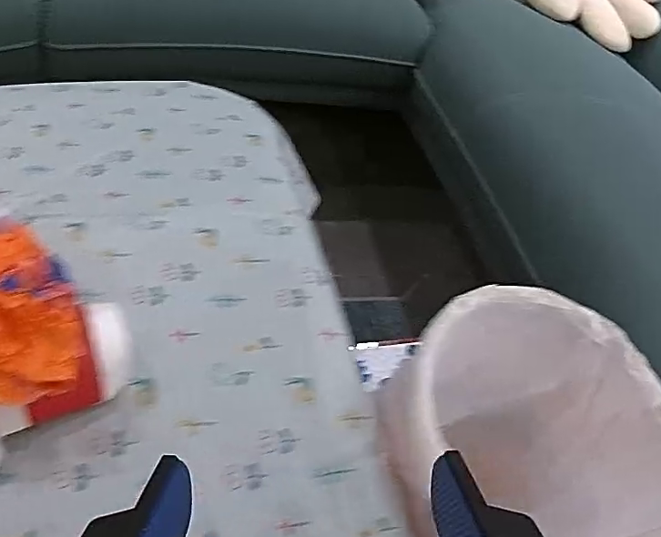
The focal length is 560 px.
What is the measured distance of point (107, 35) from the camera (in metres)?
0.81

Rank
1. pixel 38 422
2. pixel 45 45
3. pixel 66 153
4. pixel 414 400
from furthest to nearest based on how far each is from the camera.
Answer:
pixel 45 45 > pixel 66 153 > pixel 414 400 > pixel 38 422

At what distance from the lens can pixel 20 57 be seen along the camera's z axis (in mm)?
783

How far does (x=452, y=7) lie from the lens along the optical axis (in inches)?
42.21

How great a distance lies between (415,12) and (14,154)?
2.814 ft

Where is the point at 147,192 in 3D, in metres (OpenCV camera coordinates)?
(-0.144, -0.062, 0.425)

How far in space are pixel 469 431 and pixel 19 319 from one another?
441 mm

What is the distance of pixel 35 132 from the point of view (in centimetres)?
44.1

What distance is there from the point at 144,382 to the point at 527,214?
60.4 centimetres

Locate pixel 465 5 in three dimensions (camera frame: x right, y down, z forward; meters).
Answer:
(0.294, -0.574, 1.099)

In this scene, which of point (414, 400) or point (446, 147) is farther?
point (446, 147)

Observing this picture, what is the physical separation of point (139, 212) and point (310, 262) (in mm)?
136

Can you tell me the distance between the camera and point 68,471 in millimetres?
269

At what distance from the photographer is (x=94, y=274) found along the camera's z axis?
360 mm

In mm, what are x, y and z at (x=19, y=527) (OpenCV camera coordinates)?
(-163, 133, 239)

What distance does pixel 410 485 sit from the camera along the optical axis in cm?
31.5

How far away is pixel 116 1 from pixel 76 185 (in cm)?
56.8

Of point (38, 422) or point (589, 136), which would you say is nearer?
point (38, 422)

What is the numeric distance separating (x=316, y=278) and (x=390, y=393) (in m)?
0.10

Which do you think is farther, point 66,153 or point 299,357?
point 66,153

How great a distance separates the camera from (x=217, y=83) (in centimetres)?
98.0

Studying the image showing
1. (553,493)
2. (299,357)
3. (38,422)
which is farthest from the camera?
(553,493)

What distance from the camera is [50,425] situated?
283 millimetres
